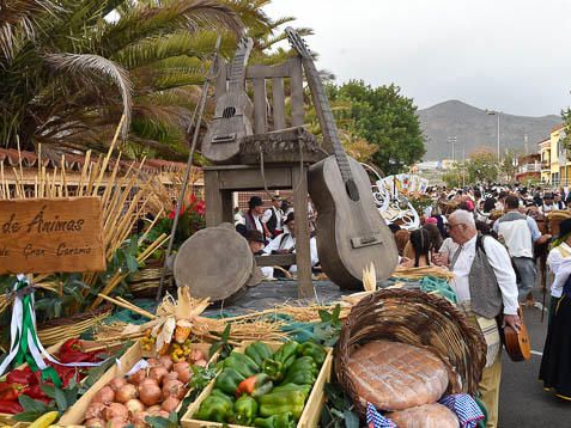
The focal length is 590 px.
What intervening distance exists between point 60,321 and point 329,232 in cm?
181

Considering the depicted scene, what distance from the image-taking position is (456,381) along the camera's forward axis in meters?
2.81

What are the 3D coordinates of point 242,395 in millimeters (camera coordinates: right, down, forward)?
(-177, 751, 2457)

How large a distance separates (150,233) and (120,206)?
129 cm

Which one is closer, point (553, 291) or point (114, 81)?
point (553, 291)

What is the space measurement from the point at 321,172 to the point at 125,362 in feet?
6.18

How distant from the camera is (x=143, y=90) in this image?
8.49 meters

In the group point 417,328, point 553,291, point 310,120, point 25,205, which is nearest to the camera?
point 25,205

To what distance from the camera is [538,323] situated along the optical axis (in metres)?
7.65

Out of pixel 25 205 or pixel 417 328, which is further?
pixel 417 328

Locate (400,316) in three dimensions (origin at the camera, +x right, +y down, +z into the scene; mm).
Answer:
(575, 511, 2930)

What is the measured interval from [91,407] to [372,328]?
132cm

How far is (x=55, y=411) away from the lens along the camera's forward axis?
2342 mm

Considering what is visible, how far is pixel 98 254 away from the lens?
249 centimetres

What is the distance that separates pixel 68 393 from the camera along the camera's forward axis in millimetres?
2463

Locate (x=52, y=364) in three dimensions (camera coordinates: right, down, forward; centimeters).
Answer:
(-109, 70, 281)

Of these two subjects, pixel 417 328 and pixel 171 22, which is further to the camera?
pixel 171 22

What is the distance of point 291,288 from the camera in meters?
4.72

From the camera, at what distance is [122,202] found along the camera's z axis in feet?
10.7

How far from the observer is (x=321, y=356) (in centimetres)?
269

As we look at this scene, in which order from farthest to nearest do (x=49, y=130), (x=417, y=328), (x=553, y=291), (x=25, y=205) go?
(x=49, y=130) > (x=553, y=291) > (x=417, y=328) > (x=25, y=205)

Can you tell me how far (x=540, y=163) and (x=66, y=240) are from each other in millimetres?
73638

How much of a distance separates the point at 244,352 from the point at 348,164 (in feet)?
6.68
